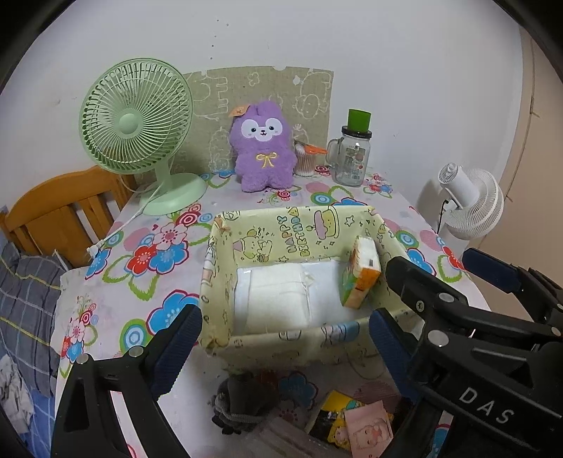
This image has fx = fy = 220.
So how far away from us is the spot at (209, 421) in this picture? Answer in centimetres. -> Close to 15.5 centimetres.
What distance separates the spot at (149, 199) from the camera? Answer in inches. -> Roughly 15.6 inches from the viewpoint.
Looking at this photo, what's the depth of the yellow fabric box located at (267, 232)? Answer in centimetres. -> About 25.5 centimetres from the camera.
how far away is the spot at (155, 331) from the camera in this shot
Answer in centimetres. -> It's 22.4 centimetres away.
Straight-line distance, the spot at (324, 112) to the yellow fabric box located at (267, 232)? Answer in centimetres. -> Looks like 43.2 centimetres.
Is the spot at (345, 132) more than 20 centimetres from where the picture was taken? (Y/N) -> Y
